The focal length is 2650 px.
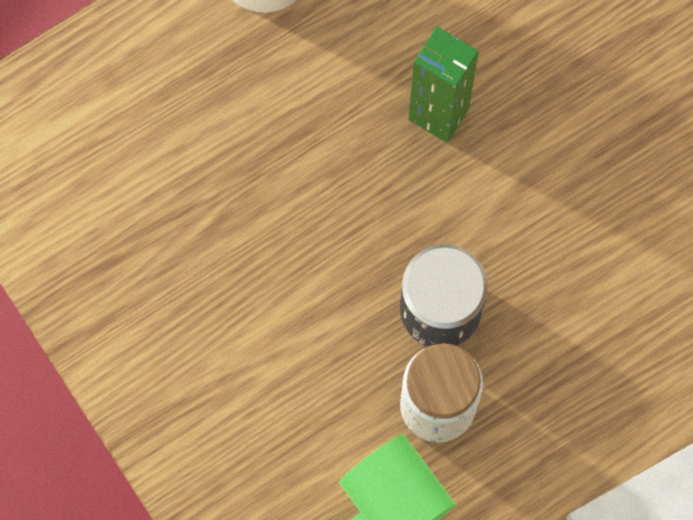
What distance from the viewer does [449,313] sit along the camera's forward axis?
7.481 feet

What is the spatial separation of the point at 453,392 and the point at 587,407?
192 millimetres

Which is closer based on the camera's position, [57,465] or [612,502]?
[612,502]

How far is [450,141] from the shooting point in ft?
7.955

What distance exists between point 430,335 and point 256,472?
200mm

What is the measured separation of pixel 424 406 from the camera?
87.75 inches

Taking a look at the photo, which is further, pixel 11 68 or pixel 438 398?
pixel 11 68

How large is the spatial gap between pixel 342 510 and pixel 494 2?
490 millimetres

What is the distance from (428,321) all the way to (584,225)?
8.32 inches

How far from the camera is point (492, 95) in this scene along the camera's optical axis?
7.984 ft

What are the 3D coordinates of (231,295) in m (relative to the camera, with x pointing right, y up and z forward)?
(-0.104, -0.032, 2.395)

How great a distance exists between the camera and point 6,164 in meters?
2.421

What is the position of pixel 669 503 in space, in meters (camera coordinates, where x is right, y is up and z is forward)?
(0.283, -0.214, 2.324)

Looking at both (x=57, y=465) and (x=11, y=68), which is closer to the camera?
(x=11, y=68)

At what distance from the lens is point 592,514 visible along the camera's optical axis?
2.322 meters

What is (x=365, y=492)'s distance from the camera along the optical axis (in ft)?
6.059

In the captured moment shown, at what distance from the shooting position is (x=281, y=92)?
95.84 inches

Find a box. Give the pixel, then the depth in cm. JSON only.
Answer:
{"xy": [442, 84], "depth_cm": 225.3}
